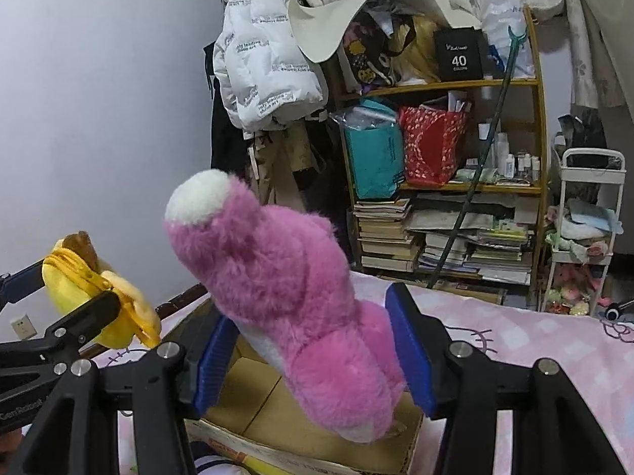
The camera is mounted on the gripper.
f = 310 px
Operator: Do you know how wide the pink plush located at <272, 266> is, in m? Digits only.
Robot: 0.041
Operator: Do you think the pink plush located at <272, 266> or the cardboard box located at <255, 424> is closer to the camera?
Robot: pink plush
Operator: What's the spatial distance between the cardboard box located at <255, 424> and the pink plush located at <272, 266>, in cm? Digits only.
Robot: 28.4
